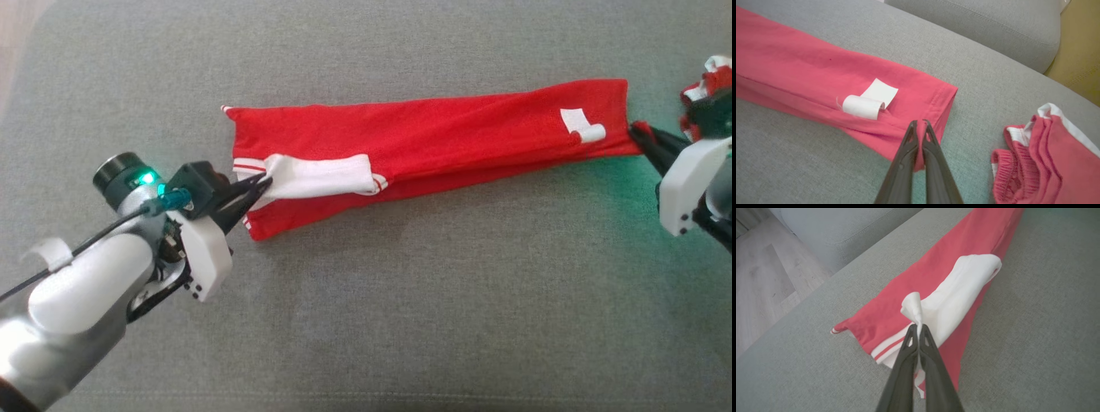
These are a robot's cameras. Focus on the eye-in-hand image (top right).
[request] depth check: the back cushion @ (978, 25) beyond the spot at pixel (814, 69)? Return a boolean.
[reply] true
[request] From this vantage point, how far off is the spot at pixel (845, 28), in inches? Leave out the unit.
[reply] 8.3
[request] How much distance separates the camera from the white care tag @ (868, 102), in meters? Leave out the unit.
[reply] 0.112
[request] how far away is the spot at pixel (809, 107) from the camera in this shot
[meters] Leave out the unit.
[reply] 0.119
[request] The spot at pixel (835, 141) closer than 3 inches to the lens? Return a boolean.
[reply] false
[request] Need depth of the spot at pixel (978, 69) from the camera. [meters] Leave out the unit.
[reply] 0.217
